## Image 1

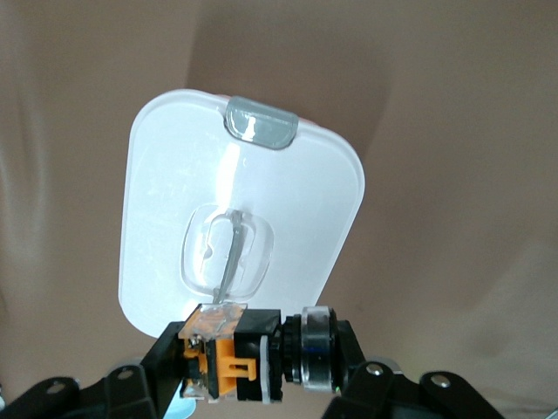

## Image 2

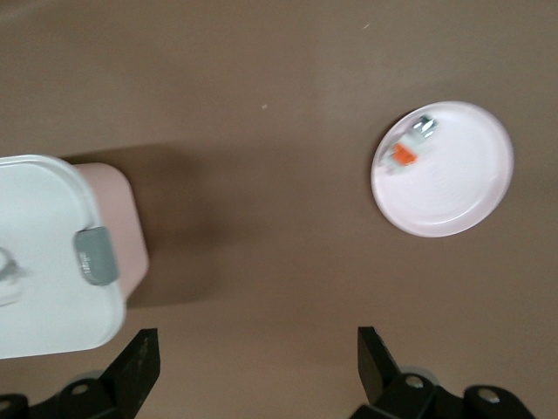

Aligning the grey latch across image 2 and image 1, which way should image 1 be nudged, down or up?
down
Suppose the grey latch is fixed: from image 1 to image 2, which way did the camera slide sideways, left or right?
right
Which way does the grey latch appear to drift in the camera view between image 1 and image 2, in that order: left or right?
left
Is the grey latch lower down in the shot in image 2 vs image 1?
yes
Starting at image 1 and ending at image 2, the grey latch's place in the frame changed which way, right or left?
left
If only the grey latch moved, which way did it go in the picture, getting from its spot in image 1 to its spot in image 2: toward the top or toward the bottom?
toward the bottom
